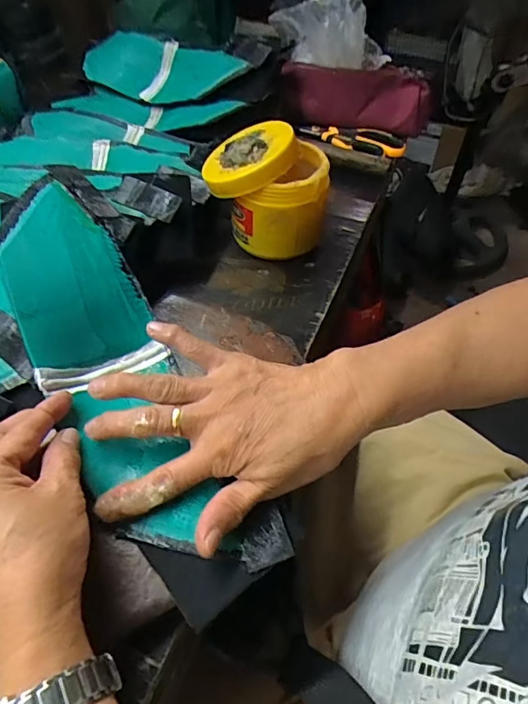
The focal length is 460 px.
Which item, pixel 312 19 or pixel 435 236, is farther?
pixel 435 236

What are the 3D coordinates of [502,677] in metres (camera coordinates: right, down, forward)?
(0.086, 0.117, 0.166)

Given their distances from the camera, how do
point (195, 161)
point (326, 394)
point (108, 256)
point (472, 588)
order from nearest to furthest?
point (472, 588)
point (326, 394)
point (108, 256)
point (195, 161)

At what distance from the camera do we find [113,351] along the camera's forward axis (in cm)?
34.9

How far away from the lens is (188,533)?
276 millimetres

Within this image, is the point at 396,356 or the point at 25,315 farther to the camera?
the point at 25,315

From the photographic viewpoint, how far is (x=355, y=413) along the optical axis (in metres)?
0.273

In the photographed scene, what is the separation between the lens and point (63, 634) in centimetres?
20.7

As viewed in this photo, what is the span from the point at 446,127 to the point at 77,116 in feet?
5.169

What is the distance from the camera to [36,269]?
1.062 feet

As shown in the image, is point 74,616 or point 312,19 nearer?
point 74,616

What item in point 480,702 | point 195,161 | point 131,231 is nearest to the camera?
point 480,702

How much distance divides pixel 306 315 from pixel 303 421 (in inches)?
6.93

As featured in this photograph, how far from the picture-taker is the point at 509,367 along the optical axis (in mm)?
289

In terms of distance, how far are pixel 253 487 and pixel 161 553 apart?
0.217 ft

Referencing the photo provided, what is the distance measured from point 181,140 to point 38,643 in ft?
1.800

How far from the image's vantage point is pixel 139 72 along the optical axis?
26.73 inches

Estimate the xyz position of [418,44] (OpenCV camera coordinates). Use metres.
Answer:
(0.696, -1.391, 2.093)

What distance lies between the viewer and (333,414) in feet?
0.888

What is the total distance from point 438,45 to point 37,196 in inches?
90.75

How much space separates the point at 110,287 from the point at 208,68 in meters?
0.421

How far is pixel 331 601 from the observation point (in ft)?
1.369

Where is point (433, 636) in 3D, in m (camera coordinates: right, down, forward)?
(0.083, 0.138, 0.226)
